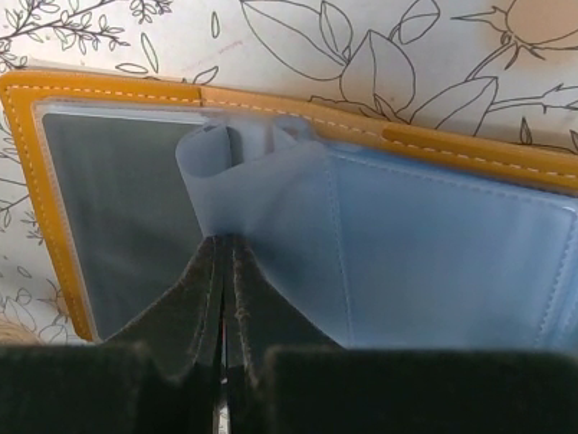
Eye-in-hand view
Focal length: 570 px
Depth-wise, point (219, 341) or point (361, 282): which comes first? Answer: point (219, 341)
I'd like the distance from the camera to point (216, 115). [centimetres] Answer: 13.2
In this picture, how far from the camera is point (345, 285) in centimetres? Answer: 14.4
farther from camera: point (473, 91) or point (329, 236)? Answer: point (329, 236)
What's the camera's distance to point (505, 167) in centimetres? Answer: 11.8
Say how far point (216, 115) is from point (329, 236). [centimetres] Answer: 3.9
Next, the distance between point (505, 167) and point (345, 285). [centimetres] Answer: 4.8
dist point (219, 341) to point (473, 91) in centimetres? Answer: 6.9
